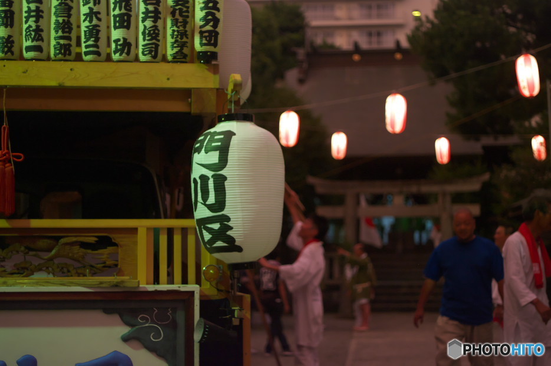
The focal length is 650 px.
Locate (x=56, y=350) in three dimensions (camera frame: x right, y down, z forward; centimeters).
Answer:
(-138, 106, 410)

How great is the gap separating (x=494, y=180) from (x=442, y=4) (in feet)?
16.4

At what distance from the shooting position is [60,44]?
462 centimetres

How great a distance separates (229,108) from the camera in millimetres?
5406

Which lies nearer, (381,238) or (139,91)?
(139,91)

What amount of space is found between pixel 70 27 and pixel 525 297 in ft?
13.6

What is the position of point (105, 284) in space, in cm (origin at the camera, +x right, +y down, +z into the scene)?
(-107, 64, 411)

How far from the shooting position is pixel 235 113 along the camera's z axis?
4.27m

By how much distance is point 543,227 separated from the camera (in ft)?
18.7

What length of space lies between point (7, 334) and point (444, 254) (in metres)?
3.55

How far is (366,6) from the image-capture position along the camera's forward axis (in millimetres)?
56250

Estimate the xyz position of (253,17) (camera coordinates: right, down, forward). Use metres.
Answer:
(-0.79, -6.05, 23.75)

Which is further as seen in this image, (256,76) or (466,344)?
(256,76)

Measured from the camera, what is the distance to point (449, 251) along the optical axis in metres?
5.64

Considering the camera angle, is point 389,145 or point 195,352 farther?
point 389,145

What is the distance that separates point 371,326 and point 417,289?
4.76m

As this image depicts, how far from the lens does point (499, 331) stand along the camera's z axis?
11695mm

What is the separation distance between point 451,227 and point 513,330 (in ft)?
41.6

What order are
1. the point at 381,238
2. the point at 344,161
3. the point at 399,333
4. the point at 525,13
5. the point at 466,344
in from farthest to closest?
the point at 381,238 → the point at 344,161 → the point at 525,13 → the point at 399,333 → the point at 466,344

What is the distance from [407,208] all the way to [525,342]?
13.4 meters

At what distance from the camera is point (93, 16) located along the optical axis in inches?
184

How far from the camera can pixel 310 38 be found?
27.3 m

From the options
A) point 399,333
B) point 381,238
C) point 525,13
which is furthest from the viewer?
point 381,238
